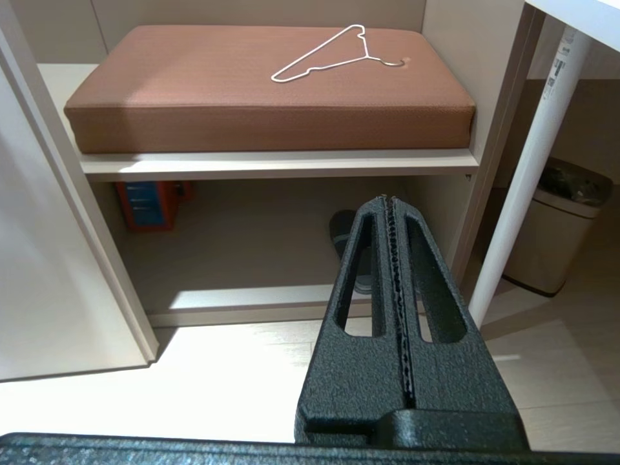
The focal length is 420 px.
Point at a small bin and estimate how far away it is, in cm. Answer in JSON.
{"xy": [573, 192], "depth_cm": 91.1}
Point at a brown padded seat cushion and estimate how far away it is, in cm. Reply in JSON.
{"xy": [179, 94], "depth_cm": 69.0}
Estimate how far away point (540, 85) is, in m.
0.72
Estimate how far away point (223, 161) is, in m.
0.72
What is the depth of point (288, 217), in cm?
115.2
